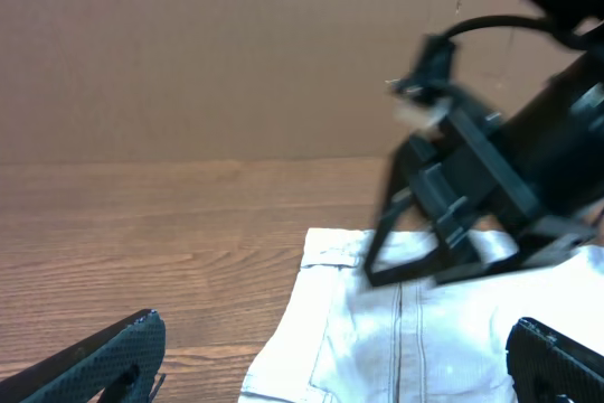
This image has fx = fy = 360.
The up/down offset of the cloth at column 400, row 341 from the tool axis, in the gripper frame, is 6.3 in down.
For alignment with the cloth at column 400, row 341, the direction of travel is right.
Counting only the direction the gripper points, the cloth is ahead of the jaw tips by 5.7 in.
